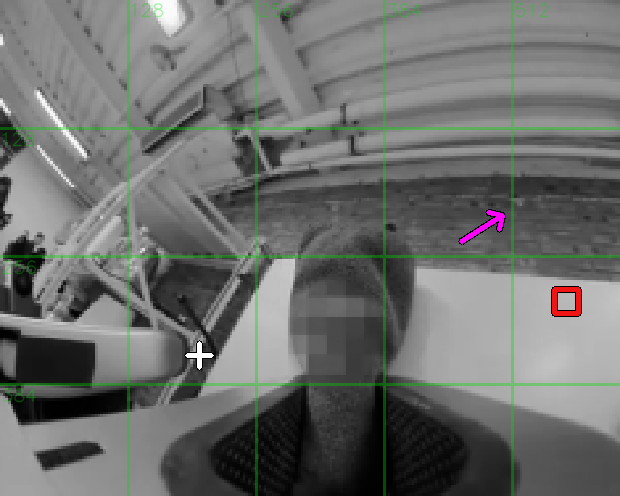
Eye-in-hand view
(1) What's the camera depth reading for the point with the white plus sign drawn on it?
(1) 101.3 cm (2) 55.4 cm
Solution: 1
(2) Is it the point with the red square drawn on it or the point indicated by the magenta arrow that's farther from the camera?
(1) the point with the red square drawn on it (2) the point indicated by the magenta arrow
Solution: 2
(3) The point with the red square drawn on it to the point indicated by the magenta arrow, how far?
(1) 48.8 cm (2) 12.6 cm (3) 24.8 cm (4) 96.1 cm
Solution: 4
